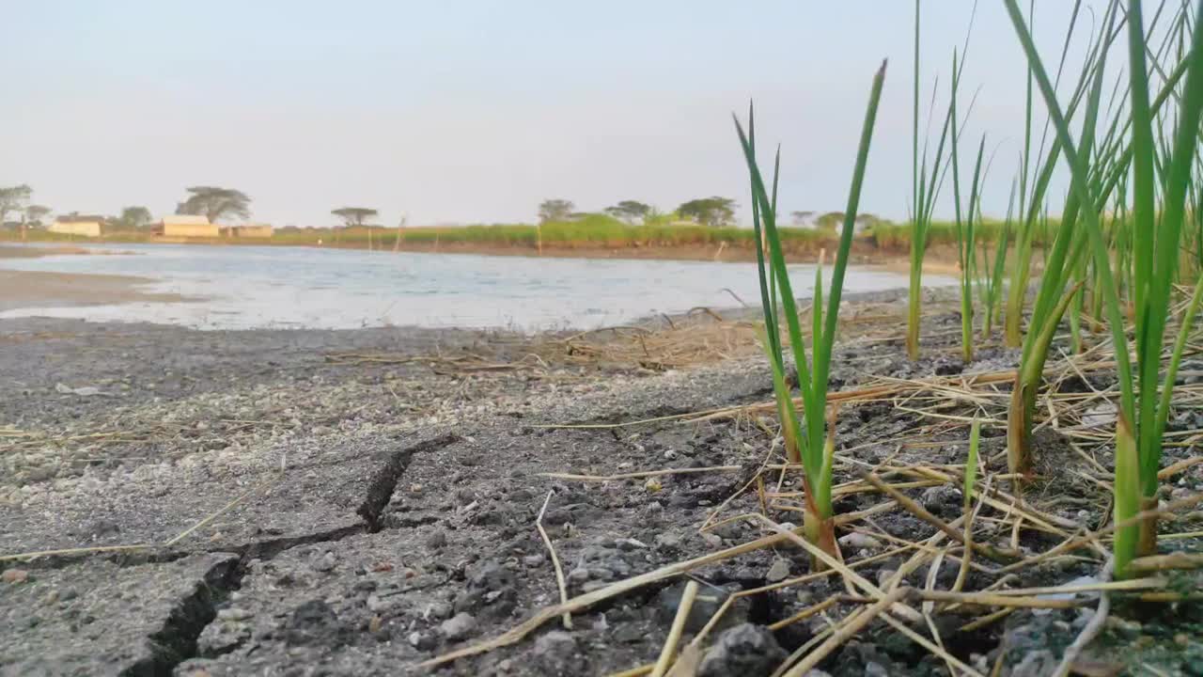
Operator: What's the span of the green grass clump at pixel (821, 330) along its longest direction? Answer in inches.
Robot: It comes to about 14.2 inches.
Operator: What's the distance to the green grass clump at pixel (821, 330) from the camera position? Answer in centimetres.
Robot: 69.0 centimetres.
